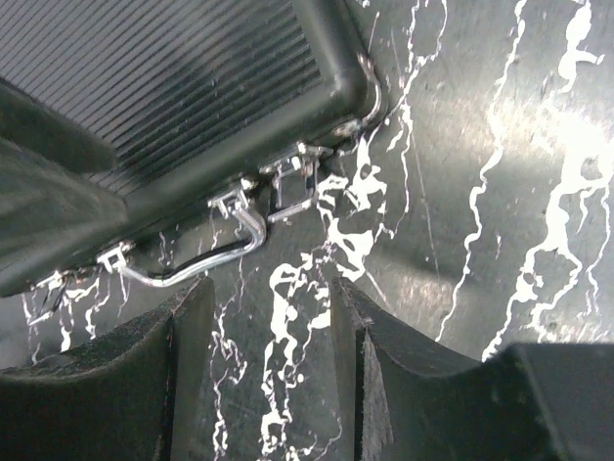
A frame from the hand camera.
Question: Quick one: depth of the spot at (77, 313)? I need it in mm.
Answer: 349 millimeters

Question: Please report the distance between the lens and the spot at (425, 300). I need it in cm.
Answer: 23.5 centimeters

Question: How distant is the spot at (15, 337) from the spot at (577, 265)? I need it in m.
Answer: 0.455 meters

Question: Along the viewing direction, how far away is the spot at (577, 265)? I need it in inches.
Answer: 8.1 inches

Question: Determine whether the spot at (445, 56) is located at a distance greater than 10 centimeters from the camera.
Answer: yes

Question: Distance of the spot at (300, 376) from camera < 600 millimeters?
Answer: yes

